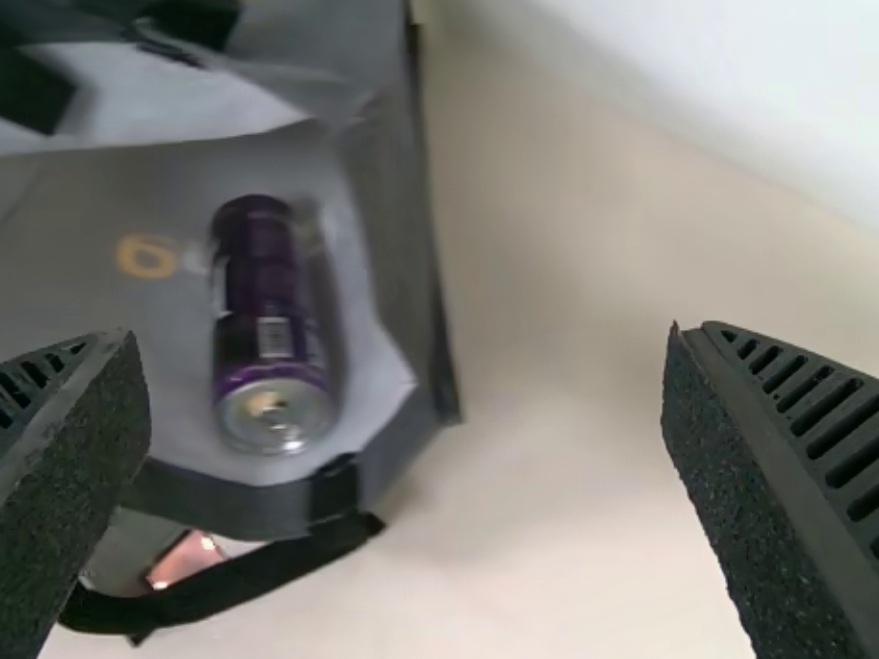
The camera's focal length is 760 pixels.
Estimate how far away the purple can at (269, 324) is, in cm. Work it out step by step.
Actual size ≈ 4.9 cm
Endpoints: (213, 337), (312, 315)
Size in the image = sqrt((312 - 213)^2 + (337 - 315)^2) = 101 px
Depth = focal length * actual size / size in the image = 760 * 4.9 / 101 = 36.9 cm
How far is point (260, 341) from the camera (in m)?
0.356
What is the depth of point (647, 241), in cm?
45.6
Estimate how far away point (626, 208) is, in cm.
47.2
